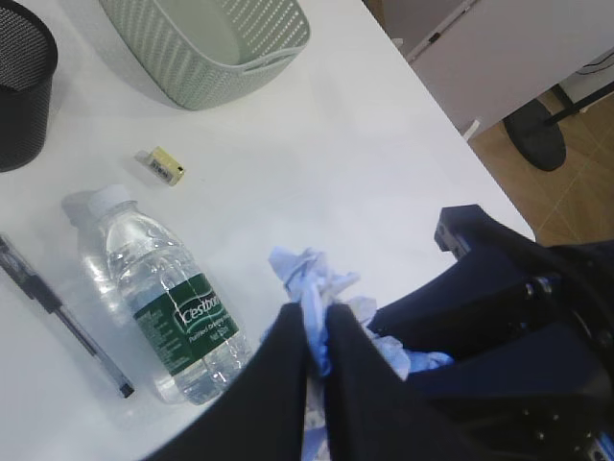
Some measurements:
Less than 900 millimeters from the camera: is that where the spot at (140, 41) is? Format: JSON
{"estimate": true}
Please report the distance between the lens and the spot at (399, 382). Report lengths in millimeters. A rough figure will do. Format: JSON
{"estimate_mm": 82}
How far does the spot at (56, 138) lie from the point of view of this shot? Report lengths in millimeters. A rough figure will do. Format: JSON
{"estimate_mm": 401}
